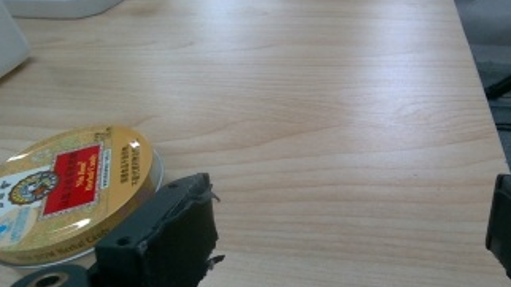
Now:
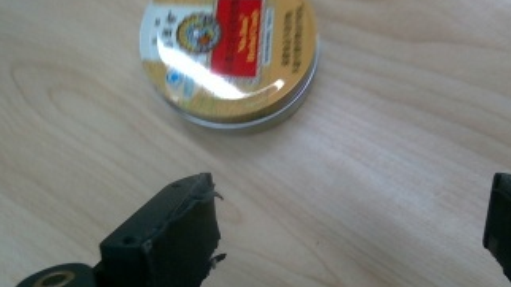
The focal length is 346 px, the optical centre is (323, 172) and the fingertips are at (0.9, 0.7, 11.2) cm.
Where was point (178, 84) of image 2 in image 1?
[5, 233]
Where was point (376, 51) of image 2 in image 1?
[227, 161]
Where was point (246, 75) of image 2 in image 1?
[83, 202]
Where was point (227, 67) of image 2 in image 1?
[63, 202]
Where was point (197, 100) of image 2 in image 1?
[26, 240]
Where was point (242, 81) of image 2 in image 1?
[78, 208]
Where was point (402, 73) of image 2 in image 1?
[255, 168]
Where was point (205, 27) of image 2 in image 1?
[41, 181]
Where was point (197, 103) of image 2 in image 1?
[26, 242]
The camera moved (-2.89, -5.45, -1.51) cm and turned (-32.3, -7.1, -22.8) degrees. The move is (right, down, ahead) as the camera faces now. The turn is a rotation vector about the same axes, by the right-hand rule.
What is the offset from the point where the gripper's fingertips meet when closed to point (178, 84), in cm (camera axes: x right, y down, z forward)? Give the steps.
In image 1: (5, 233)
Lens distortion: small
With the camera's turn undone = (5, 233) rotated by (32.3, 7.1, 22.8) degrees = (73, -95)
Disparity in y = -95 - 84 = -179 px
Pixels from centre = -95 - 172 = -267 px
Depth = (focal length * move down - pixels from centre * move ahead) / disparity = (346 * (-5.45) - (-267) * (-1.51)) / (-179) = (-1885.7 - 403.17) / (-179) = -2288.87 / (-179) = 12.8 cm
Right of the camera = (x - centre x) * depth / focal length = (178 - 323) * 12.8 / 346 = -5.4 cm
Down from the camera = (y - centre y) * depth / focal length = (84 - 172) * 12.8 / 346 = -3.3 cm
Offset = (right, down, depth) - fingertips = (-5.4, -3.3, 12.8) - (0.9, 0.7, 11.2) = (-6.3, -4.0, 1.6) cm
Is that point where the fingertips would close? no
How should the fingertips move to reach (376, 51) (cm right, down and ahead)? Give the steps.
In image 1: (227, 161)
Lens distortion: small
With the camera's turn undone = (227, 161) rotated by (32.3, 7.1, 22.8) degrees = (314, -93)
Disparity in y = -93 - 51 = -144 px
Pixels from centre = -93 - 172 = -265 px
Depth = (focal length * move down - pixels from centre * move ahead) / disparity = (346 * (-5.45) - (-265) * (-1.51)) / (-144) = (-1885.7 - 400.15) / (-144) = -2285.85 / (-144) = 15.9 cm
Right of the camera = (x - centre x) * depth / focal length = (376 - 323) * 15.9 / 346 = 2.4 cm
Down from the camera = (y - centre y) * depth / focal length = (51 - 172) * 15.9 / 346 = -5.6 cm
Offset = (right, down, depth) - fingertips = (2.4, -5.6, 15.9) - (0.9, 0.7, 11.2) = (1.5, -6.3, 4.7) cm
Is that point where the fingertips would close? no
